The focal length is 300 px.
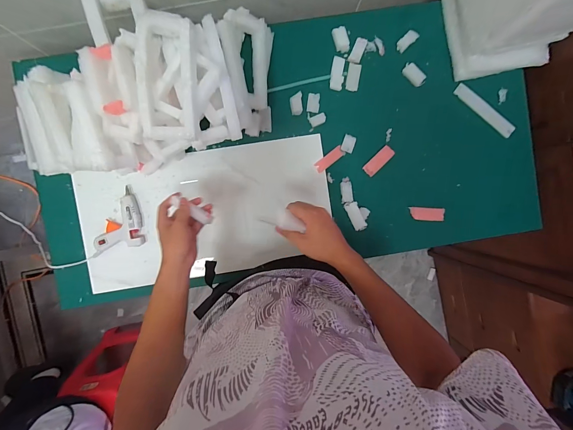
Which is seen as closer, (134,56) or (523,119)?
(134,56)

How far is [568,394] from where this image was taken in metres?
0.86

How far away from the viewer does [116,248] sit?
0.68 meters

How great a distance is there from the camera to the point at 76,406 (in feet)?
2.77

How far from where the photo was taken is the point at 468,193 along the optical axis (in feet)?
2.47

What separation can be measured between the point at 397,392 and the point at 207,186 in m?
0.59

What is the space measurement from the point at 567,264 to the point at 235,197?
0.85m

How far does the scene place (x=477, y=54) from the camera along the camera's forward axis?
65.4cm

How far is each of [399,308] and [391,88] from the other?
523mm

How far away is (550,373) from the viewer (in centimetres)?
88.9

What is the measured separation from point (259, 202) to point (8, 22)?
62.8 cm

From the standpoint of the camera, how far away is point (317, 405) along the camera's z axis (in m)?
0.24

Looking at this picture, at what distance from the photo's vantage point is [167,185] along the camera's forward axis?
69.6 cm

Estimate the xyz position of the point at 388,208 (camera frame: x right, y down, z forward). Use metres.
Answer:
(0.248, -0.015, 0.721)

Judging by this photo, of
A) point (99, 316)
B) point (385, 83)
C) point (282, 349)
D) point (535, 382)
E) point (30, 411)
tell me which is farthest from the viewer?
point (99, 316)

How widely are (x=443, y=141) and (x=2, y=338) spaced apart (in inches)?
70.56

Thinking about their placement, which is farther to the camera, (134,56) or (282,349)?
(134,56)

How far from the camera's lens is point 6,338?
1247 millimetres

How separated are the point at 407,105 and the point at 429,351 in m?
0.55

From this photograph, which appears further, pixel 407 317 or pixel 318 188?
pixel 318 188

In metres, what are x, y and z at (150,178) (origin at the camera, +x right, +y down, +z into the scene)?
(-0.317, -0.086, 0.689)

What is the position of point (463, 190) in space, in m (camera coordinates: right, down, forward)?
(0.448, -0.062, 0.748)

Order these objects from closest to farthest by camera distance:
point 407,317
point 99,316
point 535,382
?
point 407,317
point 535,382
point 99,316
